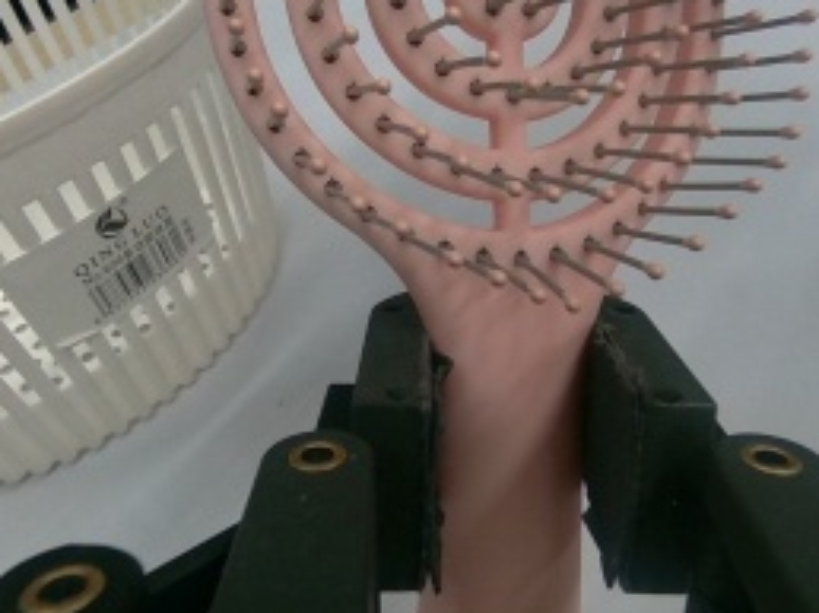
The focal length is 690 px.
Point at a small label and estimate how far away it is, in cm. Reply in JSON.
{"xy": [77, 281], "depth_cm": 15.7}
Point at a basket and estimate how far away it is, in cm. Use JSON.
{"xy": [23, 227], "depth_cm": 14.2}
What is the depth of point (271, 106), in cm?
7.9
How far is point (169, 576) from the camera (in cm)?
6.6
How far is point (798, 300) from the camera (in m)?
0.227
